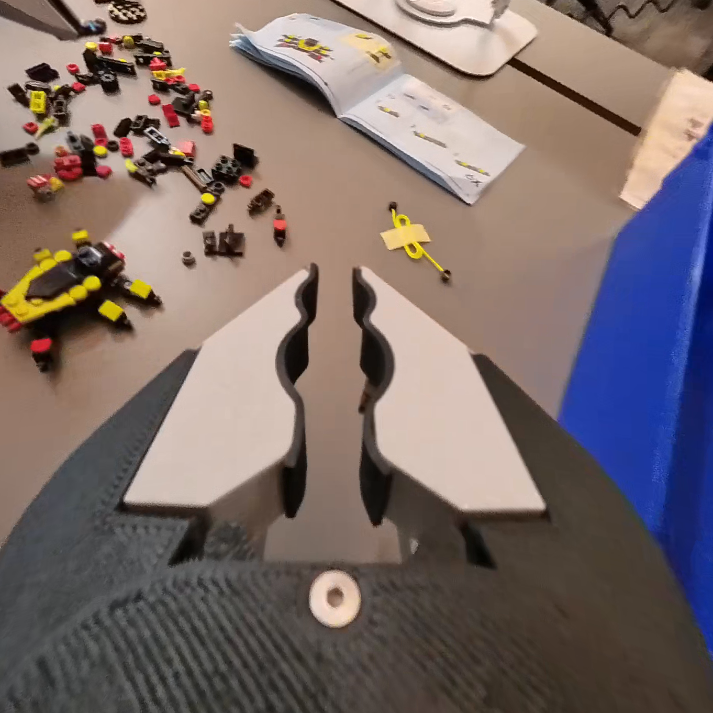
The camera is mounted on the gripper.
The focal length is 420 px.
pixel column 451, row 399 depth from viewpoint: 85 millimetres
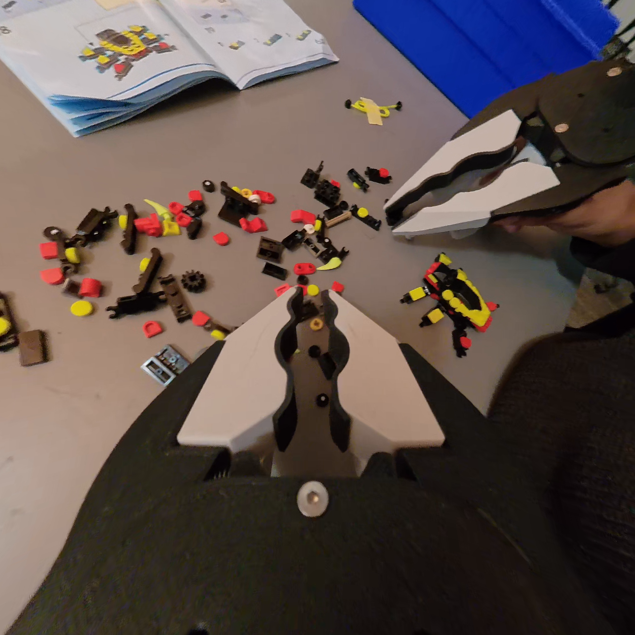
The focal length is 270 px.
pixel column 30, row 197 depth from viewpoint: 144 millimetres
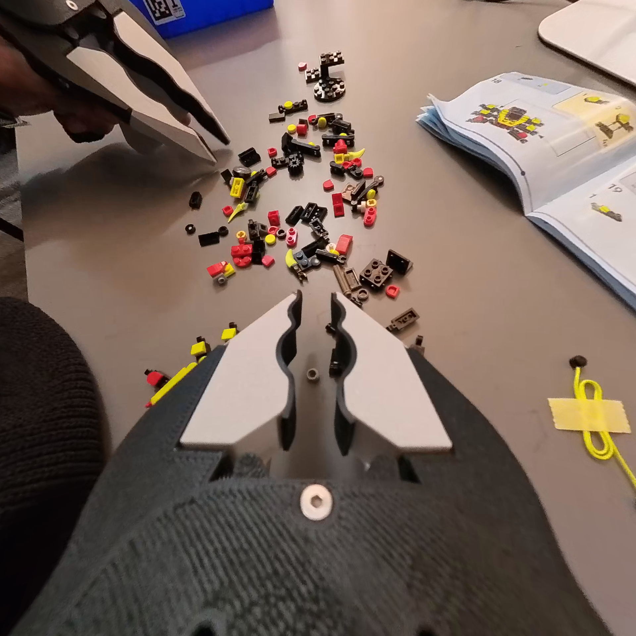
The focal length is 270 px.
pixel column 139, row 259 depth from viewpoint: 220 millimetres
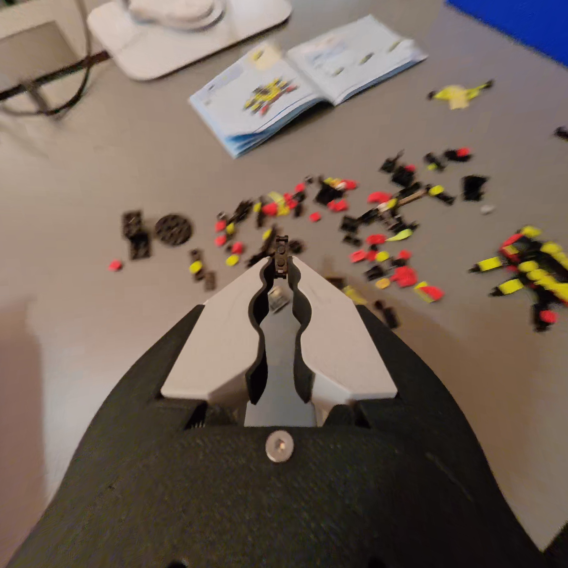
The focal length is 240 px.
pixel column 54, row 103 depth from viewpoint: 263 millimetres
